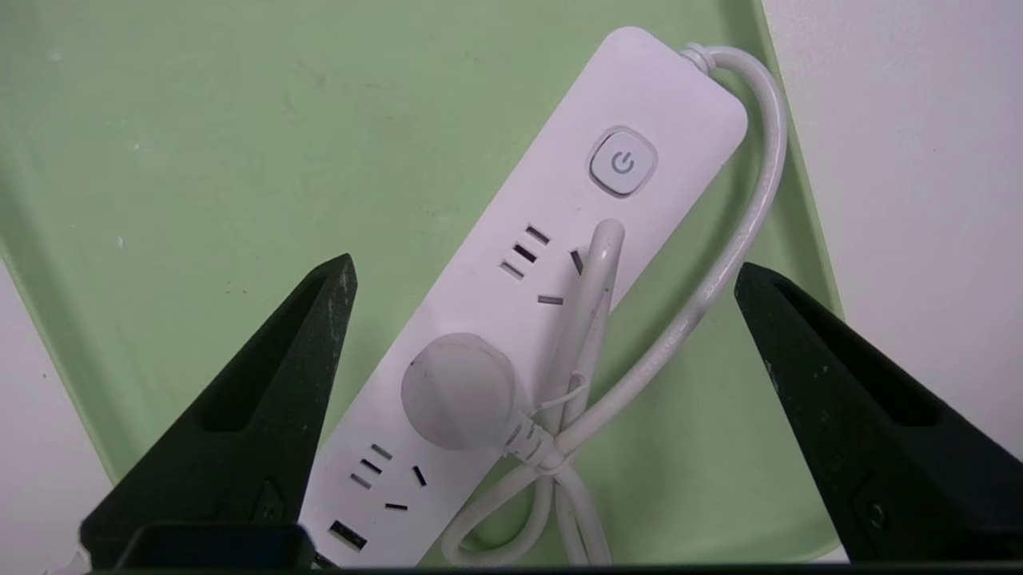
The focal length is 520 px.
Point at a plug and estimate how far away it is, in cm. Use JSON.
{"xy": [457, 391], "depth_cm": 14.2}
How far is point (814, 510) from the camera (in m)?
0.187
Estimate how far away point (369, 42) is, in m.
0.175
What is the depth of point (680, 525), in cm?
19.3
